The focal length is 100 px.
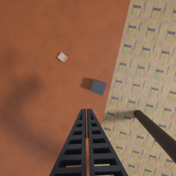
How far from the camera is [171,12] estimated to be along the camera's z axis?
3.245ft

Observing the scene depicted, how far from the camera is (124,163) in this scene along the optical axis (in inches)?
48.28

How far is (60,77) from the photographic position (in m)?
0.428

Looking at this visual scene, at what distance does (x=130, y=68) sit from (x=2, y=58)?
105.5cm

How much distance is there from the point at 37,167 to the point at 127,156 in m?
1.100

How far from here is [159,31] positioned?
1019 mm

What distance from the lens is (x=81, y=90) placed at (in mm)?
424

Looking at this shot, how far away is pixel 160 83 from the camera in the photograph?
1.076 m

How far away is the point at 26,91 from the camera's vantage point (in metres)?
0.454

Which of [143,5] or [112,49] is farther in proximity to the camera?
[143,5]

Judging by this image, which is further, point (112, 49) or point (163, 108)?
point (163, 108)

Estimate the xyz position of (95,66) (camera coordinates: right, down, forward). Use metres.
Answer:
(0.031, -0.086, 0.406)

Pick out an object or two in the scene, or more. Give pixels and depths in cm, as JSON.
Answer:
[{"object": "cube", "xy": [62, 57], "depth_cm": 39.1}, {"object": "block", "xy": [98, 87], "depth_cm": 35.0}]

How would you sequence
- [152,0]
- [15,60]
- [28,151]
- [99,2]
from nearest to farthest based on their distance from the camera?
1. [99,2]
2. [15,60]
3. [28,151]
4. [152,0]

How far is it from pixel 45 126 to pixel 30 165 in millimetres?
222

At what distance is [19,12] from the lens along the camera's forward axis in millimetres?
417

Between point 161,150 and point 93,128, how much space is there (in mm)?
1504

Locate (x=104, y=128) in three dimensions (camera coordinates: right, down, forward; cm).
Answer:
(19.1, 48.5, 120.6)
